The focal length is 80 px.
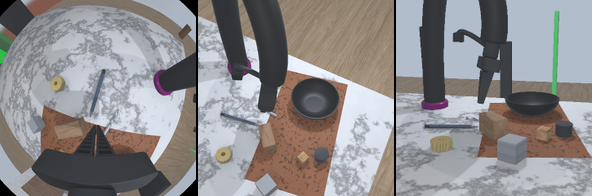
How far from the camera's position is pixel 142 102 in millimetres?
213

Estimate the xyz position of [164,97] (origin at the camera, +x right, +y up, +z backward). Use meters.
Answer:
(0.230, 0.003, -0.207)

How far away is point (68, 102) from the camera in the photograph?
232 mm

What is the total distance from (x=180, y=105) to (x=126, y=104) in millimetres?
255

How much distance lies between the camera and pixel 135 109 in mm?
214

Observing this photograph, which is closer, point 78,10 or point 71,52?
point 71,52

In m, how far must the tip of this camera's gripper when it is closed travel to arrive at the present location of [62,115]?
0.131

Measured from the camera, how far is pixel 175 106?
0.652 feet

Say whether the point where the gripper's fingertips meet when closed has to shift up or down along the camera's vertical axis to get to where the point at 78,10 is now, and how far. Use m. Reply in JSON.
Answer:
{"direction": "up", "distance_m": 0.649}

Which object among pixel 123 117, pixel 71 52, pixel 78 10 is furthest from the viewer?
pixel 78 10

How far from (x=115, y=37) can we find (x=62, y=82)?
0.841 ft

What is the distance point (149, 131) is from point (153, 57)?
0.865 feet

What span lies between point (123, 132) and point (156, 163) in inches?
64.18

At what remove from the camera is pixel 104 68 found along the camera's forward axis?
0.231 m

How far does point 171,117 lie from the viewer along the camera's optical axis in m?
0.198

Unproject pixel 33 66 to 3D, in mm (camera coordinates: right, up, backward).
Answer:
(-303, 146, -262)

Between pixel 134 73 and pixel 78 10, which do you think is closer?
pixel 134 73

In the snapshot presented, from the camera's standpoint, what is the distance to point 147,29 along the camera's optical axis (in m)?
0.231

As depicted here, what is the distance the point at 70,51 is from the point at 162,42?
0.424m

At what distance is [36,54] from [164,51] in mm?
604

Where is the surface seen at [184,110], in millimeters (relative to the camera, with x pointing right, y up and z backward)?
(1656, -231, -842)

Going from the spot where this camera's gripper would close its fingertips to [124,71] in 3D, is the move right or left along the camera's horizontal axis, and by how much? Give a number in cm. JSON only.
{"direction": "right", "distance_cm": 8.4}

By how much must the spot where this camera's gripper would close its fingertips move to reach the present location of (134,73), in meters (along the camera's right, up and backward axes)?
(0.117, 0.140, -0.064)

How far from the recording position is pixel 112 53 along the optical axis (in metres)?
0.233

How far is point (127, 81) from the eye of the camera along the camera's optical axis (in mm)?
222

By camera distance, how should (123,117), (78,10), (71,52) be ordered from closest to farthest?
(123,117) → (71,52) → (78,10)

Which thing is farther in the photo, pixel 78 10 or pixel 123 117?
pixel 78 10
